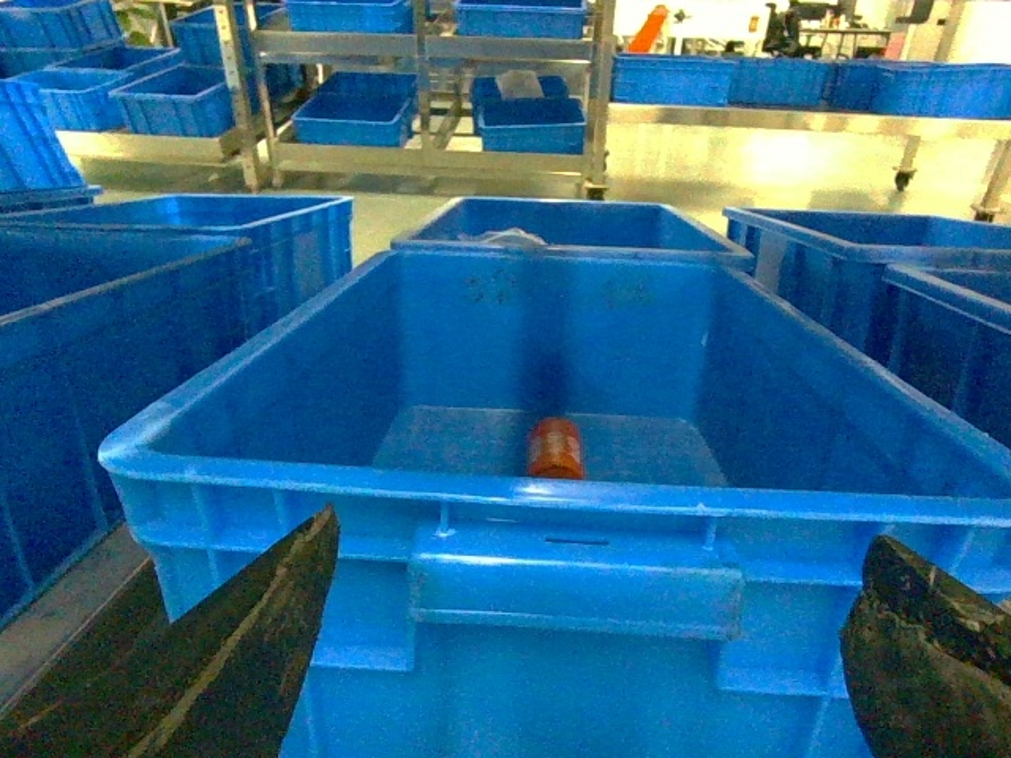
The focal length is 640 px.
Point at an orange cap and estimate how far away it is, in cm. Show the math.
Position in the image: (555, 447)
Opposite edges: (528, 448), (582, 448)
Apparent size = 582 - 528 = 54 px
Actual size: about 4.0 cm
Distance = focal length * actual size / apparent size = 640 * 4.0 / 54 = 47.4 cm
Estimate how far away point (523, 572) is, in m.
0.189
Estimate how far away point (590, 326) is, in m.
0.600
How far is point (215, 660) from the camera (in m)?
0.070
